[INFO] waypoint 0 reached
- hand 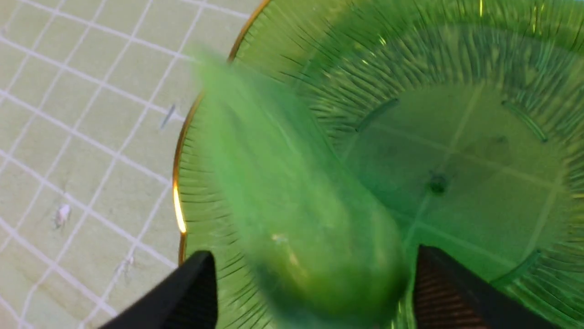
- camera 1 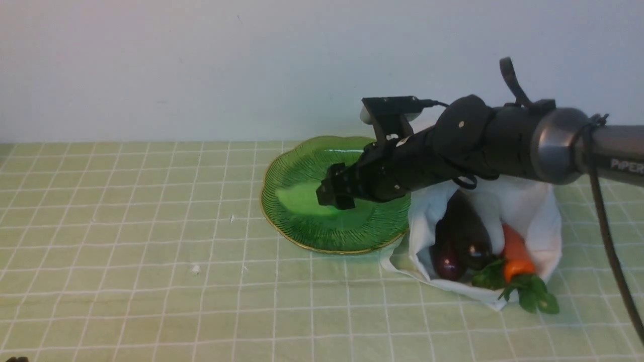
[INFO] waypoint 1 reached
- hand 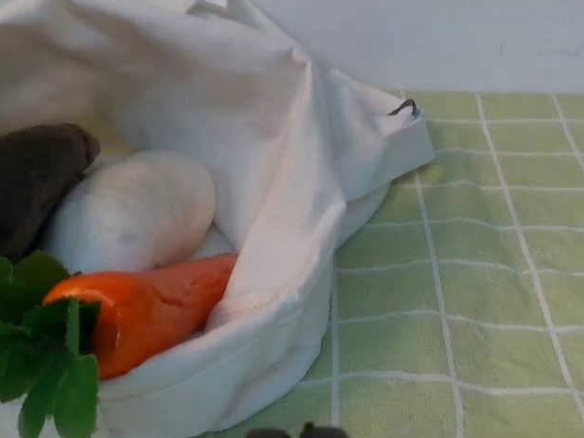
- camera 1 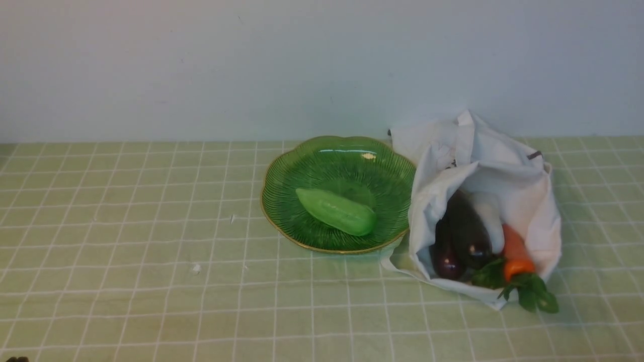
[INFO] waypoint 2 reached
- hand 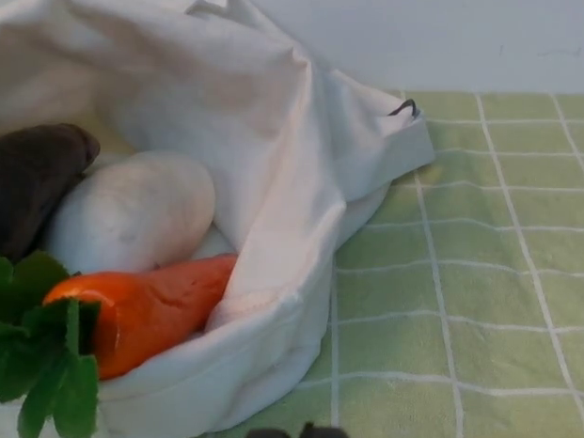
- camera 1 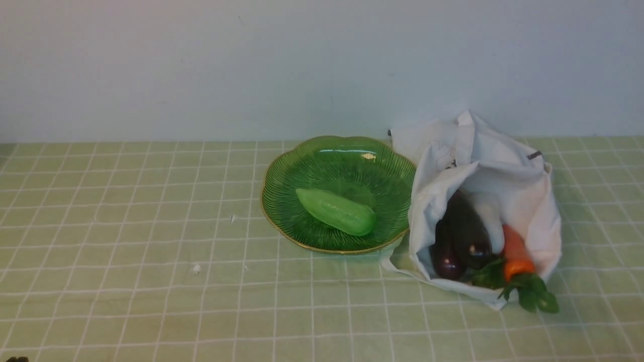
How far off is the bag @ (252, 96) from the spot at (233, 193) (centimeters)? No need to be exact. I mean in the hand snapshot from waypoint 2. 5 cm.
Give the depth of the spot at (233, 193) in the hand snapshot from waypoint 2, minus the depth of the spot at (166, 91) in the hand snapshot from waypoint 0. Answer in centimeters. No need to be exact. 16 cm.
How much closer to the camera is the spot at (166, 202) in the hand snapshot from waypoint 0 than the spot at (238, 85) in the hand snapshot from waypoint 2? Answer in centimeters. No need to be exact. 15 cm.
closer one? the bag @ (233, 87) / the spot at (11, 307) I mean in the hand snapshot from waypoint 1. The spot at (11, 307).
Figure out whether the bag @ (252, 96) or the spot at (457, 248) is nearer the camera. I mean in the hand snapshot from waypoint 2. The bag @ (252, 96).
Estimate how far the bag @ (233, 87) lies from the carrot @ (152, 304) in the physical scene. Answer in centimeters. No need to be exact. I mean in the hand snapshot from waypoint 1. 12 cm.
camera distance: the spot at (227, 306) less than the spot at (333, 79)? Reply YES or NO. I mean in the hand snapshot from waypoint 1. YES.
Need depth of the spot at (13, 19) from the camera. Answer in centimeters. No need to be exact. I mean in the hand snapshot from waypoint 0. 32 cm.
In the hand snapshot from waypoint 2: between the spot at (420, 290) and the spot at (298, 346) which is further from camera The spot at (420, 290).
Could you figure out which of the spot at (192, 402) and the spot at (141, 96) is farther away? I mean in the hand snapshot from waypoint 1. The spot at (141, 96).
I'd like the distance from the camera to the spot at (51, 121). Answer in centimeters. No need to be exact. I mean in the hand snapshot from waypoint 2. 39 cm.
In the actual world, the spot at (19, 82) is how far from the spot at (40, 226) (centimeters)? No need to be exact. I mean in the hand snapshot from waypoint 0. 12 cm.
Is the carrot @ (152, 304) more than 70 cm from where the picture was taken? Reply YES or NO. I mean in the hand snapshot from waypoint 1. NO.
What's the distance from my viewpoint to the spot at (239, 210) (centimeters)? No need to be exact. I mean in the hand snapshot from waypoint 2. 40 cm.
